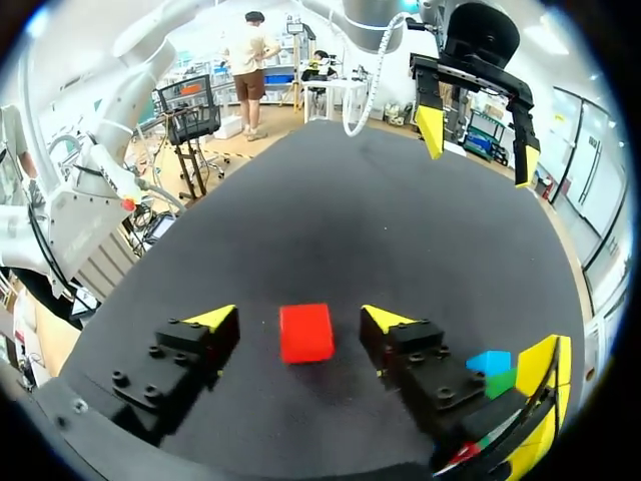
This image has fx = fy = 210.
**Depth reading at the red cube at <306, 332>? [inches]**
4.4 inches

**Next, the distance between the spot at <304, 257> and the red cube at <306, 332>. [inches]**
3.3 inches

**please estimate depth for the spot at <401, 153>
[inches]**
13.9 inches

**Which lies at a shorter distance from the camera: the spot at <445, 190> or the spot at <217, 110>?**
The spot at <445, 190>

**Can you measure the spot at <401, 104> to the spot at <217, 110>? [inches]**
119.6 inches

**Between the spot at <242, 216> and the spot at <304, 257>, what's closest to the camera?**
The spot at <304, 257>

**In this picture, how far from the camera is the spot at <401, 104>? [inches]**
115.1 inches

